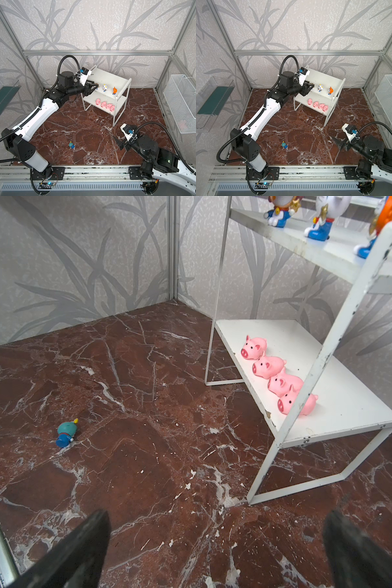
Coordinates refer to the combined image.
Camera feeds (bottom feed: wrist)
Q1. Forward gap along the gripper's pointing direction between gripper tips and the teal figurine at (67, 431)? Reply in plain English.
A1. Approximately 10.4 inches.

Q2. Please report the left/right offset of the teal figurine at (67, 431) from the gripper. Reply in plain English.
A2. Maybe 10.1 inches to the left.

